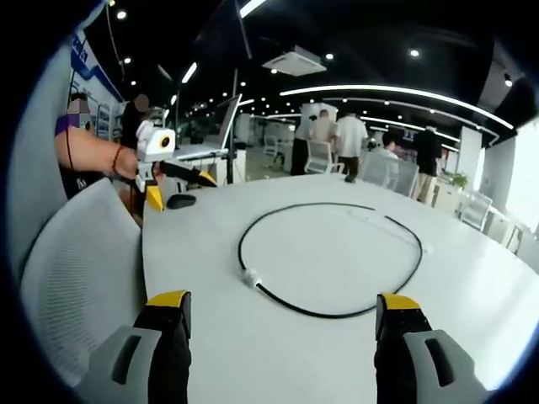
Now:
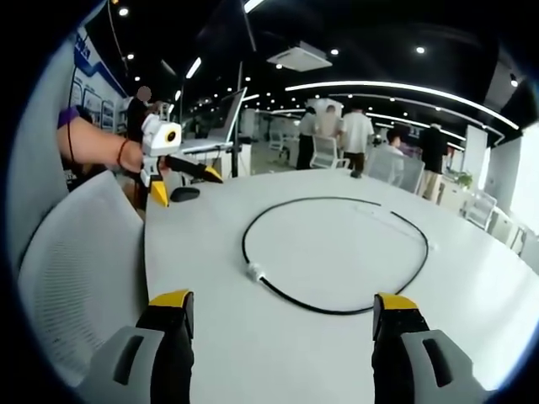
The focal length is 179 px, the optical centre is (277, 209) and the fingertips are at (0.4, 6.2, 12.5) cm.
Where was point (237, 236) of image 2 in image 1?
[233, 243]
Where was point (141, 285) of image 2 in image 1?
[141, 292]
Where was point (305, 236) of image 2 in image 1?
[300, 242]
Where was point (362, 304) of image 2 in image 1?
[357, 307]
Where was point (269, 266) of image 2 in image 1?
[265, 271]
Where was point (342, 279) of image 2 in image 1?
[337, 284]
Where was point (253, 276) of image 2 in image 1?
[250, 282]
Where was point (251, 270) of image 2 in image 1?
[248, 277]
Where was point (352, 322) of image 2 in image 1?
[348, 325]
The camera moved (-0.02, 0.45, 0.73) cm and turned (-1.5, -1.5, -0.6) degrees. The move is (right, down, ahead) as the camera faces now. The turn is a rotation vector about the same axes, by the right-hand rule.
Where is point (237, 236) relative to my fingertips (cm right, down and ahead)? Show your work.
Same point in image 1: (233, 243)
Lens distortion: small
Corrected for the turn = (233, 243) rotated by (1.5, 1.5, 0.6) degrees = (238, 238)
Shift in y = 238 - 236 = 2 px, too small to triangulate
Depth by eye ≈ 35.5 cm
Right of the camera ≈ -8.0 cm
Down from the camera ≈ 5.5 cm
From the fingertips = (right, down, depth) - fingertips = (-8.0, 5.5, 35.5) - (0.4, 6.2, 12.5) = (-8.4, -0.7, 23.0) cm
Between the fingers? no
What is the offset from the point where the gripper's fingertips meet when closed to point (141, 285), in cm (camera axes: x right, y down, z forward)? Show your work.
Same point in image 1: (141, 292)
Lens distortion: too large to triangulate
Depth by eye ≈ 22.4 cm
Right of the camera ≈ -23.6 cm
Down from the camera ≈ 13.3 cm
From the fingertips = (right, down, depth) - fingertips = (-23.6, 13.3, 22.4) - (0.4, 6.2, 12.5) = (-24.0, 7.1, 9.9) cm
Between the fingers? no
